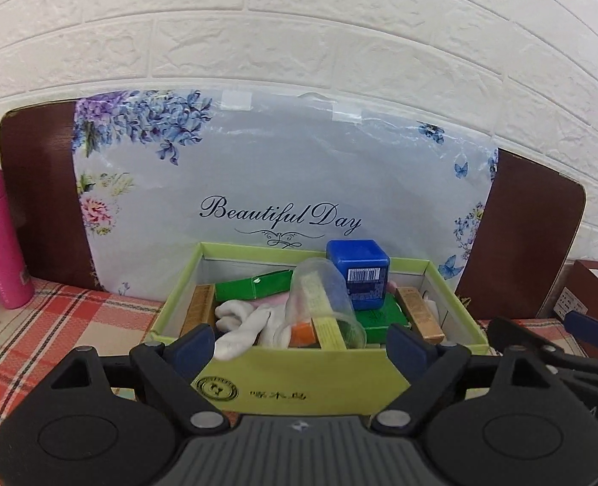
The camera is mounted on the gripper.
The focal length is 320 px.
Q: What's the z-distance of point (x=436, y=146) from the camera (cm)? Answer in JSON.
A: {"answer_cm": 30.1}
Q: What is the depth value of point (x=209, y=83) (cm)? Answer in JSON.
A: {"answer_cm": 28.6}
Q: Quick one: depth of point (x=57, y=71) (cm)? Answer in JSON.
A: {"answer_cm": 25.6}
Q: How far from the camera would you say point (x=131, y=451) is (cm)? Answer in JSON.
A: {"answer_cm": 4.4}
Q: Please tell me the depth of point (x=362, y=312) as seen from the camera. Answer in cm. Answer in JSON.
A: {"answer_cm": 30.5}
